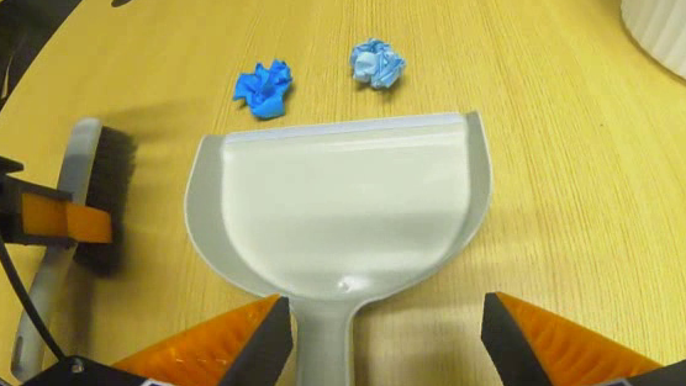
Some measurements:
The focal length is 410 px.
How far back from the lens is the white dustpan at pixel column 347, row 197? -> 0.253 m
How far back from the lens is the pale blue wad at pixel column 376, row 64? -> 0.287 m
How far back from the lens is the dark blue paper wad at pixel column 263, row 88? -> 0.295 m
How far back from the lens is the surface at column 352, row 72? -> 0.312 m
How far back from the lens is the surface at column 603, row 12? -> 0.307 m
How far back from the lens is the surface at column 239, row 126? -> 0.303 m
